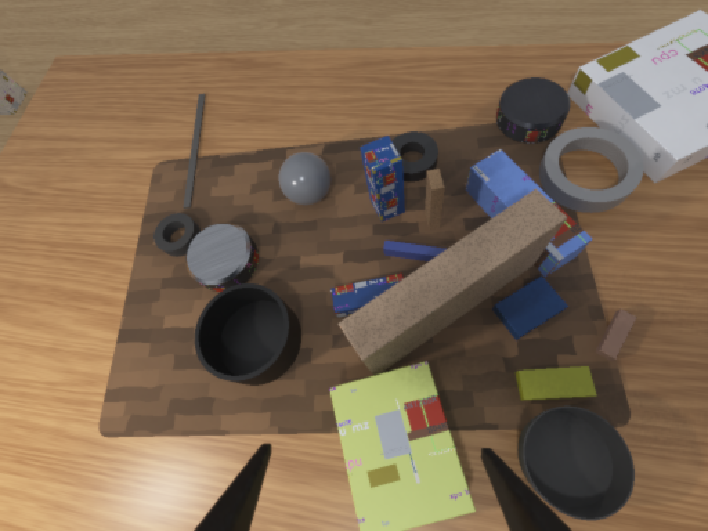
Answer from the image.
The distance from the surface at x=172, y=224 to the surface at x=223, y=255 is 11.2 cm.
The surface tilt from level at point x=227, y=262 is 0 degrees.
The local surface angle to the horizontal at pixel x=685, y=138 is 0 degrees.
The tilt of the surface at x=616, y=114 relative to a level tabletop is 89 degrees.
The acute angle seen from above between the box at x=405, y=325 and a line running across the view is 33 degrees.
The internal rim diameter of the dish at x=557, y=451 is 8.7 cm.
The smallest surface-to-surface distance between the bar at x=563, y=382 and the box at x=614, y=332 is 2.1 cm.
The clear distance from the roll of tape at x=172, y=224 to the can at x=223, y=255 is 1.4 cm.
